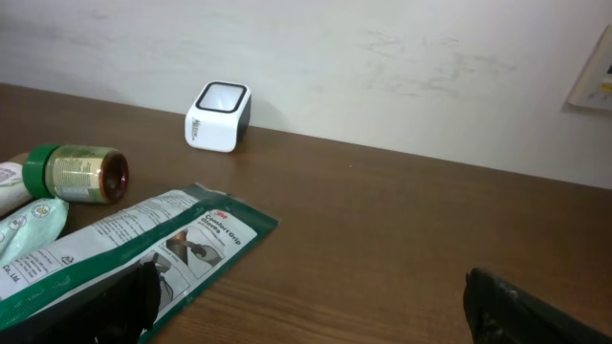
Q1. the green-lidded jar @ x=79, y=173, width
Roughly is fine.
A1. 6 cm

